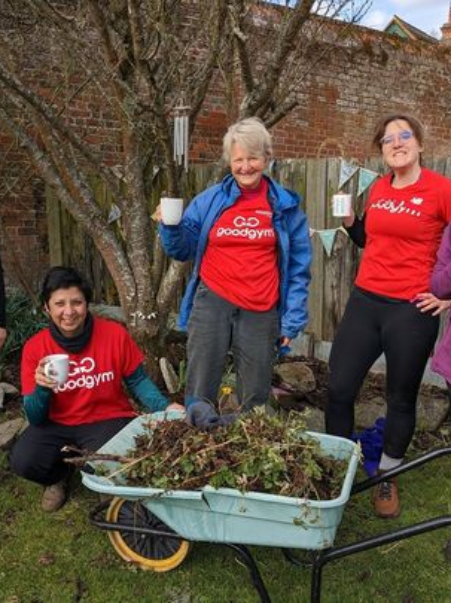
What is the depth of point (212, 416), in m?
2.22
